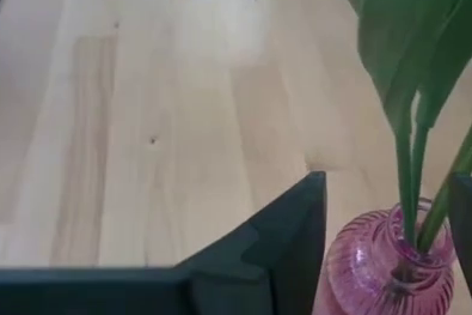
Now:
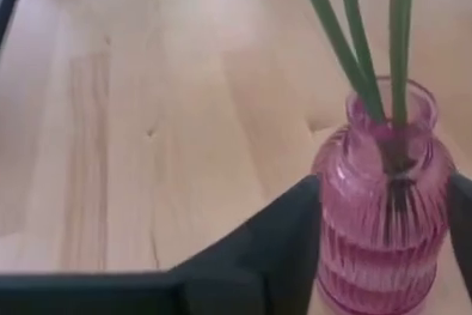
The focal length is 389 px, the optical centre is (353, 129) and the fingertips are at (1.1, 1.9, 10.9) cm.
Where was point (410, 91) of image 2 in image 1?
[443, 227]
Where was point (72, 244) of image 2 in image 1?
[64, 244]
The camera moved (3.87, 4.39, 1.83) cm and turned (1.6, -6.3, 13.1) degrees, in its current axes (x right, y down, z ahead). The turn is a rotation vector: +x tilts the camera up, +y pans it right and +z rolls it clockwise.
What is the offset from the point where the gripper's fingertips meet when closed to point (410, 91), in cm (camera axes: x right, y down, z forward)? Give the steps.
Match in image 1: (443, 227)
Lens distortion: small
Corrected for the turn = (443, 227) rotated by (-1.6, 6.3, -13.1) degrees = (512, 213)
Disparity in y = 213 - 91 = 122 px
Pixels from centre = 213 - 129 = 84 px
Depth = (focal length · move down - pixels from centre · move ahead) / disparity = (389 · 4.39 - 84 · 1.83) / 122 = (1707.71 - 153.72) / 122 = 1553.99 / 122 = 12.7 cm
Right of the camera = (x - centre x) · depth / focal length = (410 - 353) · 12.7 / 389 = 1.9 cm
Down from the camera = (y - centre y) · depth / focal length = (91 - 129) · 12.7 / 389 = -1.2 cm
From the fingertips = (right, down, depth) - fingertips = (1.9, -1.2, 12.7) - (1.1, 1.9, 10.9) = (0.8, -3.1, 1.8) cm
Between the fingers? no
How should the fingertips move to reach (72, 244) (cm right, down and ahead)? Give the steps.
Match in image 1: (64, 244)
Lens distortion: small
Corrected for the turn = (64, 244) rotated by (-1.6, 6.3, -13.1) degrees = (155, 302)
Disparity in x = 155 - 72 = 83 px
Pixels from centre = 155 - 353 = -198 px
Depth = (focal length · move right - pixels from centre · move ahead) / disparity = (389 · 3.87 - (-198) · 1.83) / 83 = (1505.43 - (-362.34)) / 83 = 1867.77 / 83 = 22.5 cm
Right of the camera ≈ -16.5 cm
Down from the camera ≈ 6.8 cm
From the fingertips = (right, down, depth) - fingertips = (-16.5, 6.8, 22.5) - (1.1, 1.9, 10.9) = (-17.6, 4.9, 11.6) cm
Between the fingers? no
